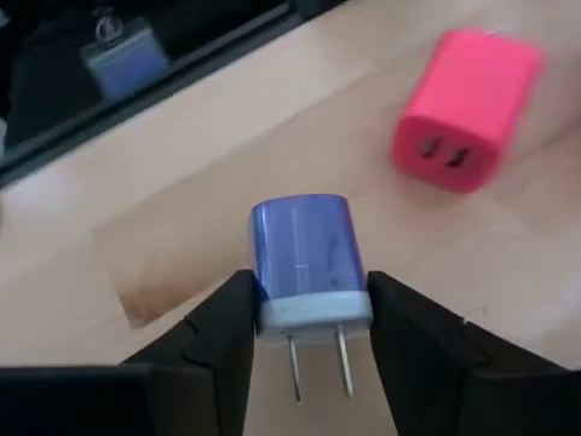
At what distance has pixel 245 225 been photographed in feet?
0.471

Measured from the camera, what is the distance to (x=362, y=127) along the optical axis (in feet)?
0.517

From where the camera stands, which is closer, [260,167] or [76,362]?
[76,362]

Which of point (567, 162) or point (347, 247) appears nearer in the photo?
point (347, 247)

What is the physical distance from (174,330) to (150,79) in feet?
0.472

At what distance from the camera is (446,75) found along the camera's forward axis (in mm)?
122

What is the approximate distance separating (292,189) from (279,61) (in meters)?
0.068

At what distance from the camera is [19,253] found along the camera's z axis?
0.148m

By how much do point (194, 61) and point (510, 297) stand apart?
0.530 ft

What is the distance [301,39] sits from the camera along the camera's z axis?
0.183 metres

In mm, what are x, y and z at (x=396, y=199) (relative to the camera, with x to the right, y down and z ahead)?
(38, -7, 142)

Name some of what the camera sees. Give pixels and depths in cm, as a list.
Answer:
- purple charger [304,262]: 9.0 cm

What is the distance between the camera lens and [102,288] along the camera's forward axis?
13.8 centimetres

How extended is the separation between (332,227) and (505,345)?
0.043 meters

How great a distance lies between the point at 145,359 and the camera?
2.35 inches

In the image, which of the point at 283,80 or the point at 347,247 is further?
the point at 283,80

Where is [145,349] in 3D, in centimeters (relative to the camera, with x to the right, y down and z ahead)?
(-2.4, 2.2, 6.3)

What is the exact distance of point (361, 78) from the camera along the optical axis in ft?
0.553
